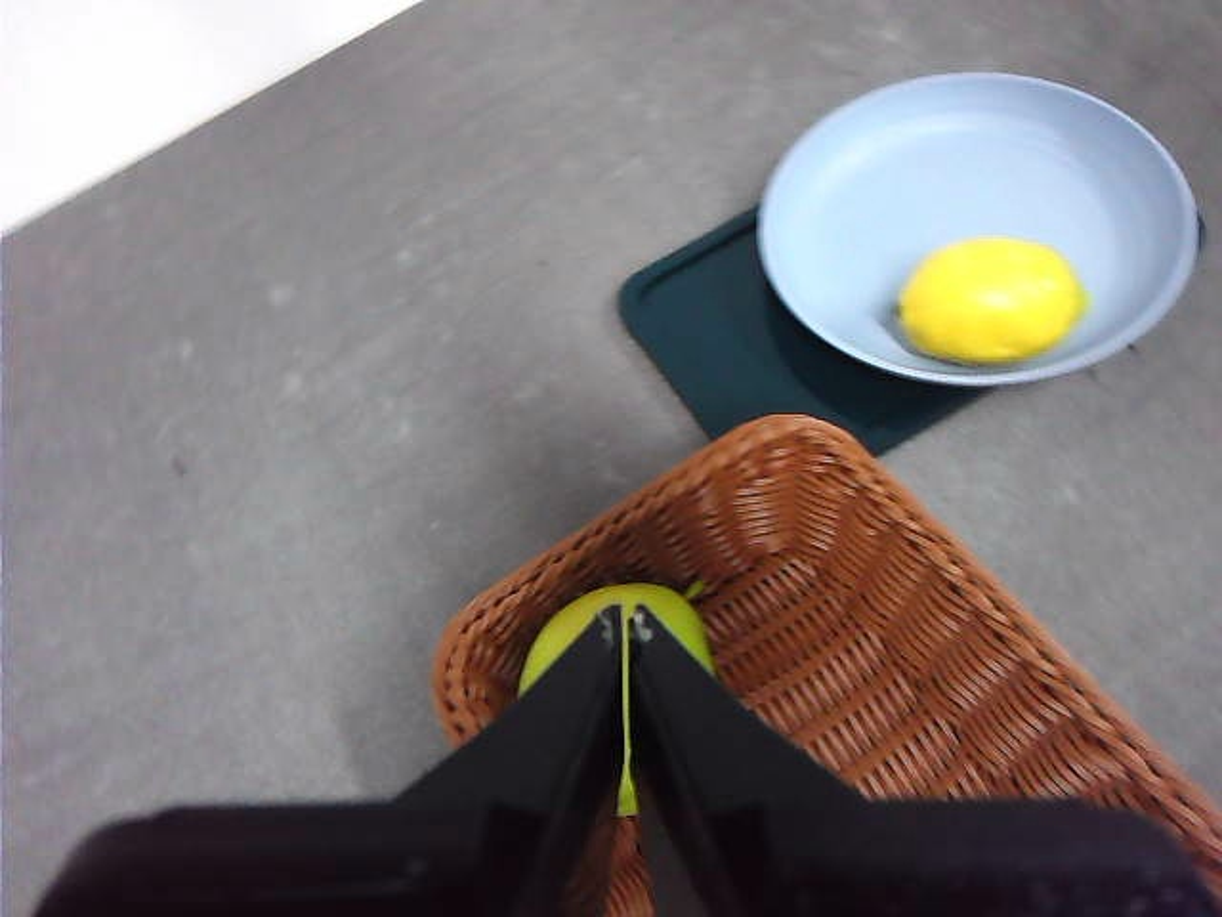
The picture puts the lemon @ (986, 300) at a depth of 0.388 meters.
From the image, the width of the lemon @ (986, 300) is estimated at 0.057 meters.
